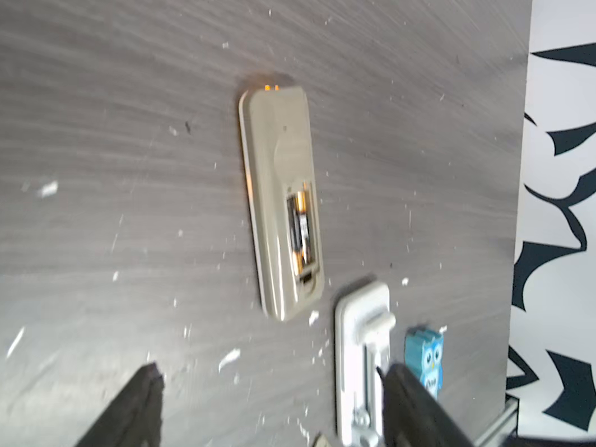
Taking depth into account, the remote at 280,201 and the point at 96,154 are one hundred two millimetres apart.
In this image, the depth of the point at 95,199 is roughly one hundred sixty-one millimetres.
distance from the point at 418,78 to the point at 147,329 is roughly three hundred twenty-four millimetres
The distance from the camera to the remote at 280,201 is two hundred twenty-one millimetres.
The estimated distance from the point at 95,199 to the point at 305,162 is one hundred twenty-one millimetres.
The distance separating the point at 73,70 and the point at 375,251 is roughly two hundred sixty-six millimetres.
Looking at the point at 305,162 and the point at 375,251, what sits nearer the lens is the point at 305,162.
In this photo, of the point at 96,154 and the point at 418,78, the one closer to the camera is the point at 96,154.
